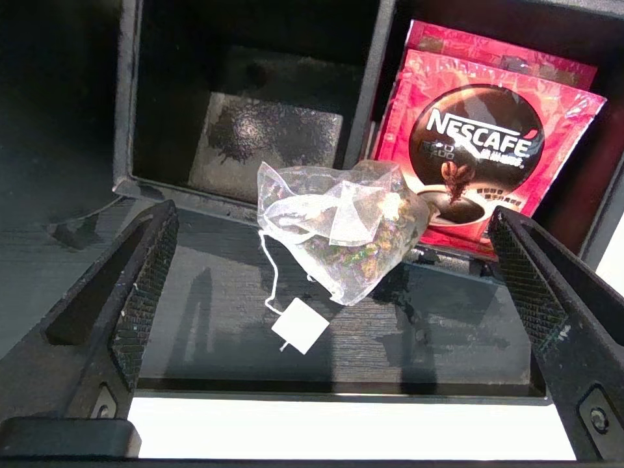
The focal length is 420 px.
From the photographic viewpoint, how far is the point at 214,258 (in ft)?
0.688

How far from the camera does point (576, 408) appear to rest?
0.078m

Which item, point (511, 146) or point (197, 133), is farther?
point (197, 133)

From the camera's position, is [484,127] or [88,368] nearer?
[88,368]

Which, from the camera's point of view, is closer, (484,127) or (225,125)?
(484,127)

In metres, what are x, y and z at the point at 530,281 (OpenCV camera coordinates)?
(0.050, 0.011, 0.097)

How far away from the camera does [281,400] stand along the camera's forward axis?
20.8 cm

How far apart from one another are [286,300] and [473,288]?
0.091 meters

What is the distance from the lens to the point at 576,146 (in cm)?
14.9

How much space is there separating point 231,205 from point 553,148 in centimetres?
11.2

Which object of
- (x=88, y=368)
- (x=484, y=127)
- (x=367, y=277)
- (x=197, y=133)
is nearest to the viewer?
(x=88, y=368)

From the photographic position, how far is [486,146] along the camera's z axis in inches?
5.95

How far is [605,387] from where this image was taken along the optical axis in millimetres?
70

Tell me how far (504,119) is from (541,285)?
0.245 feet

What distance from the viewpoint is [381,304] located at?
0.209 meters

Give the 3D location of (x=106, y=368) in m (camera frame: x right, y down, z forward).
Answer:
(-0.035, 0.023, 0.071)

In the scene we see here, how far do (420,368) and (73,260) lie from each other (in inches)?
7.22

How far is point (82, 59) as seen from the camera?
0.471 ft

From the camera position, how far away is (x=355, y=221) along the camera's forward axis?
0.366ft

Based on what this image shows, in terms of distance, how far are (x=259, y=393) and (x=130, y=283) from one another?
5.58 inches

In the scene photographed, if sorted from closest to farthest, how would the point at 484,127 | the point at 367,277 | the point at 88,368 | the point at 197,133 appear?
the point at 88,368, the point at 367,277, the point at 484,127, the point at 197,133

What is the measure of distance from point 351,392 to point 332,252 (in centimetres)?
11.8

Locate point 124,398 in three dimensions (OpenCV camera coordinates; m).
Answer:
(-0.035, 0.031, 0.078)
